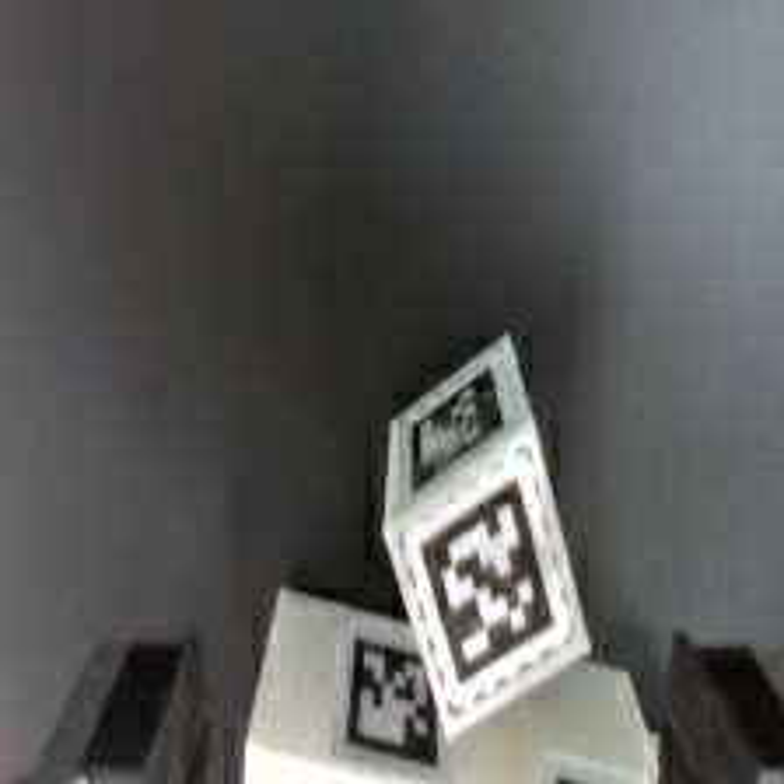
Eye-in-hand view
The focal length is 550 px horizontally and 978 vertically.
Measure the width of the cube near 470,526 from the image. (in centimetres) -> About 3.1 cm, judging by the image.
